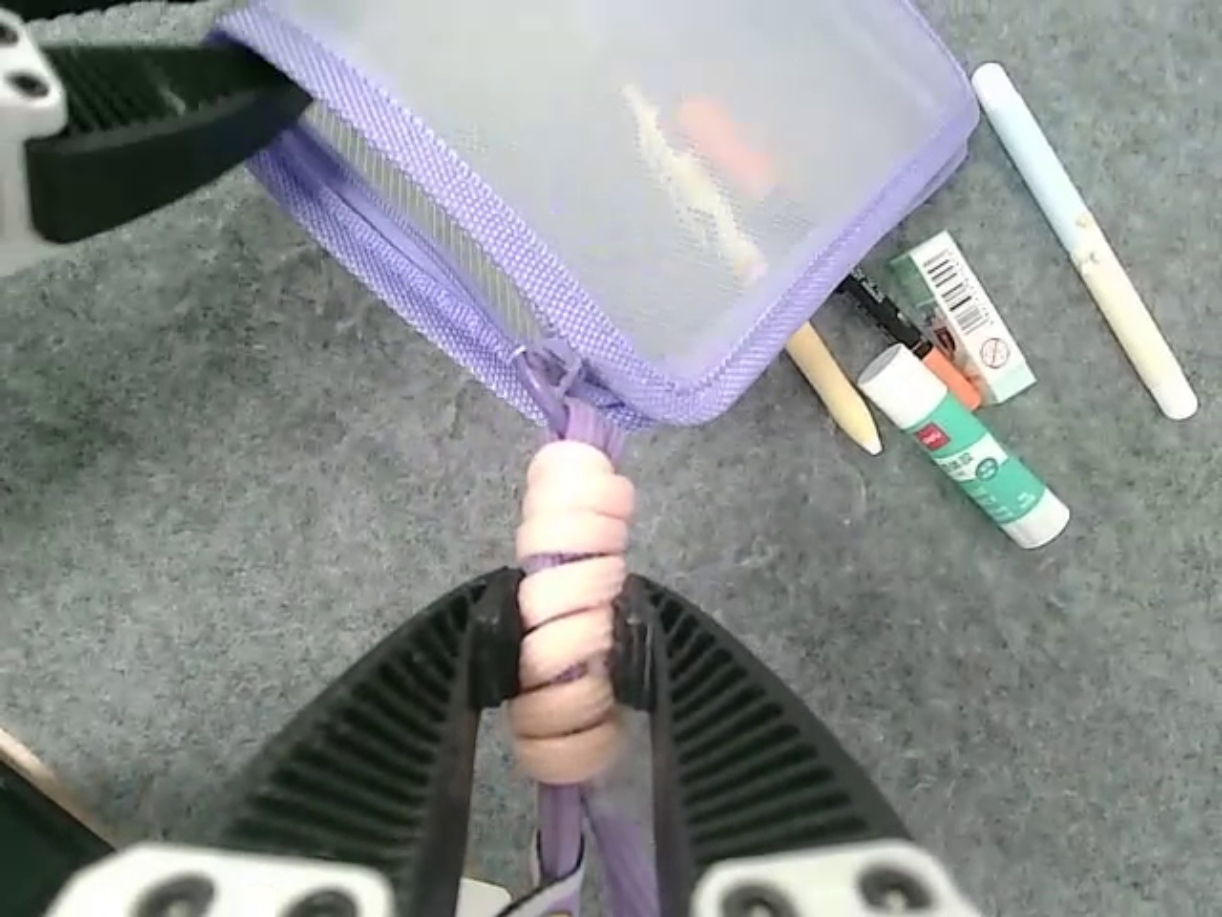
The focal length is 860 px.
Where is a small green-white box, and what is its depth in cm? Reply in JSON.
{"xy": [965, 316], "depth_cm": 28.4}
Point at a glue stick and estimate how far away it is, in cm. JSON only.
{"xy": [965, 447], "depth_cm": 27.9}
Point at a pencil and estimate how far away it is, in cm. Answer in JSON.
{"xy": [835, 381], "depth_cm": 28.3}
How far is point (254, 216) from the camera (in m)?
0.263
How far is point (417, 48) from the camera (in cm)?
17.4
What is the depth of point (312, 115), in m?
0.185
